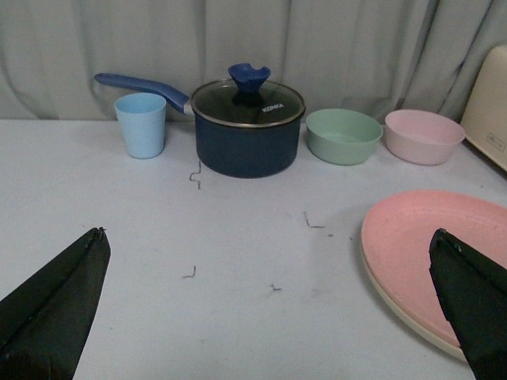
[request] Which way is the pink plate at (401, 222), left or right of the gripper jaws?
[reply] right
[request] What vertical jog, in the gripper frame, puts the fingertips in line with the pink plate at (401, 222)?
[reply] 24.3 cm down
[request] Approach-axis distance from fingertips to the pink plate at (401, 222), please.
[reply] 28.6 cm
